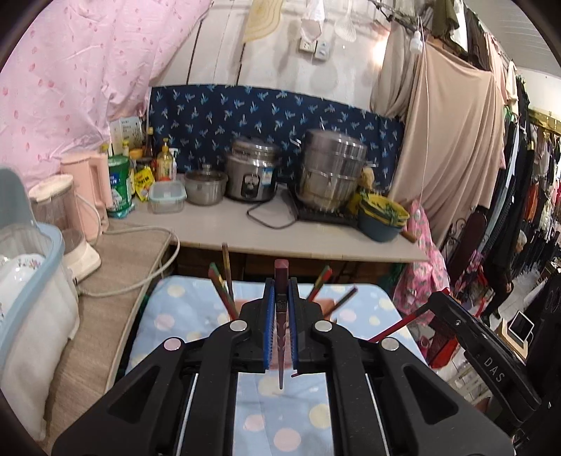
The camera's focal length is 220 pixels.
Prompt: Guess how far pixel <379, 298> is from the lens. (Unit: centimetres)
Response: 59.7 cm

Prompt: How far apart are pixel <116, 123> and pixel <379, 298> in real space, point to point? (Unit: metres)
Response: 1.253 m

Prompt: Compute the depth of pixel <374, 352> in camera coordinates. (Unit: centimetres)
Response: 6.2 cm

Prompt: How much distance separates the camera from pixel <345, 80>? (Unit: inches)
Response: 40.4 in

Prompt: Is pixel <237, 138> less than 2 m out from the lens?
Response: Yes

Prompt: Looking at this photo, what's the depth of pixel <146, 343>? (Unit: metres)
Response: 0.338 m

